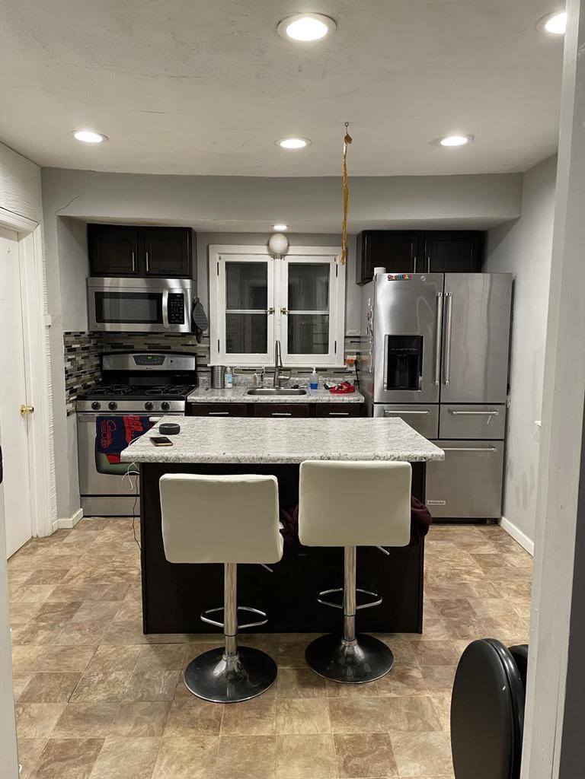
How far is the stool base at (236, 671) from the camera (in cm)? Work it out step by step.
Edges: (183, 675), (277, 674)
Real size ~ 38.5 cm
Apparent size = sqrt((277 - 183)**2 + (675 - 674)**2) = 94 px
Focal length ~ 590 px
Depth = focal length * real size / apparent size = 590 * 38.5 / 94 = 241.6 cm
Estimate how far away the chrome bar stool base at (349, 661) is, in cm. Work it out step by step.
Edges: (305, 659), (393, 659)
Real size ~ 38.5 cm
Apparent size = 393 - 305 = 88 px
Depth = focal length * real size / apparent size = 590 * 38.5 / 88 = 258.1 cm
